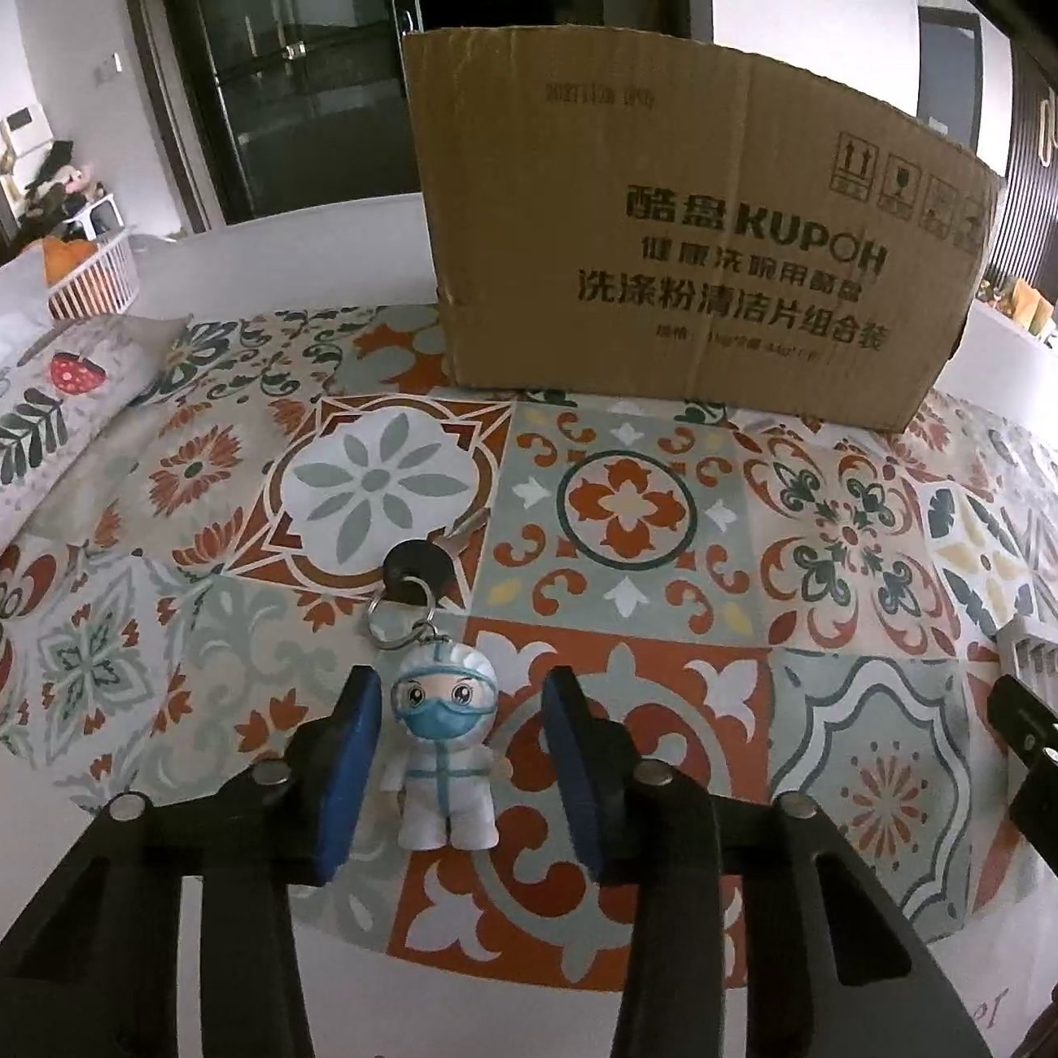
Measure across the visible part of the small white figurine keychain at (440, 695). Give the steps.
True size ≈ 2.6 cm
Edge pixels: (388, 700), (499, 690)
Apparent size = √((499 - 388)² + (700 - 690)²) = 111 px
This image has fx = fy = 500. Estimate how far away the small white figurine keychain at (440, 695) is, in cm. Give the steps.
Depth = focal length · true size / apparent size = 500 · 2.6 / 111 = 11.7 cm
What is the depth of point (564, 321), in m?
0.172
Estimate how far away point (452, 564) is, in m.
0.158
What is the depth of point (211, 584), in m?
0.165
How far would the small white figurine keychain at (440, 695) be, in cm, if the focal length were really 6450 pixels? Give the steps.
Depth = focal length · true size / apparent size = 6450 · 2.6 / 111 = 151.1 cm
